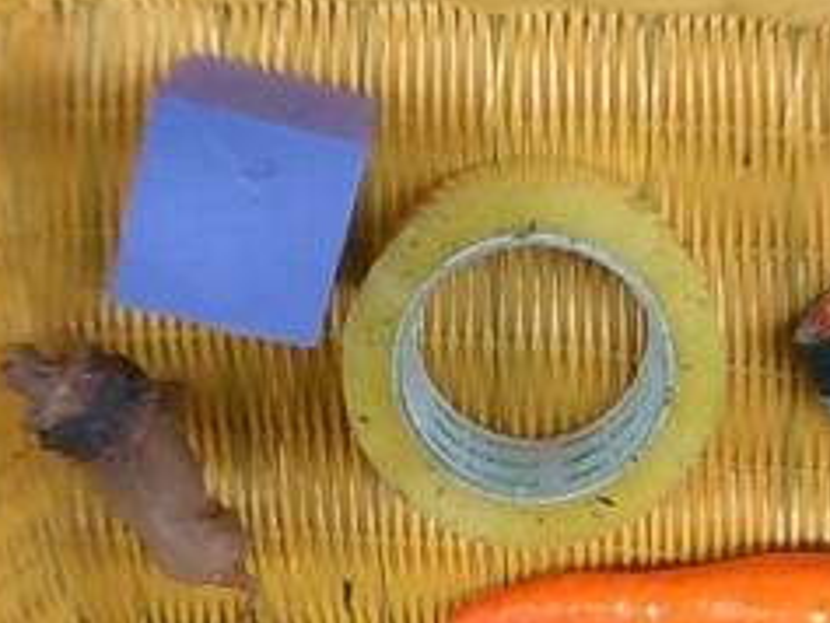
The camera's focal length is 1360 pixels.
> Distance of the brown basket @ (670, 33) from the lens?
Approx. 411 mm.
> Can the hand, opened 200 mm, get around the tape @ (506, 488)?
Yep.
